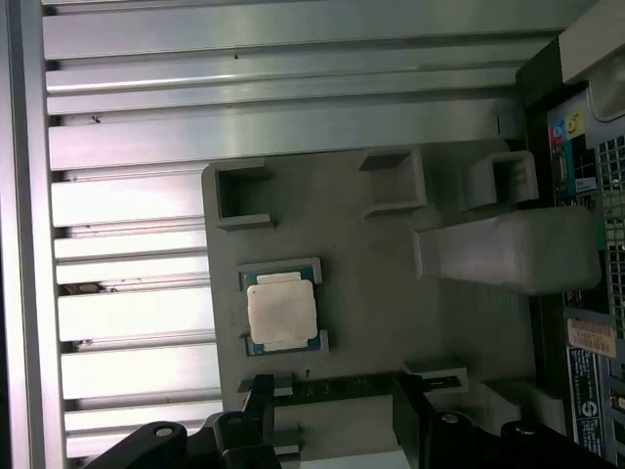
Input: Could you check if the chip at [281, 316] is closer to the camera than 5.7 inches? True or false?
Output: false
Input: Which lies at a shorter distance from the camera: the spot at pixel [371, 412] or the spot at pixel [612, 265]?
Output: the spot at pixel [612, 265]
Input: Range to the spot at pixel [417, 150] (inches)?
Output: approx. 9.1 inches
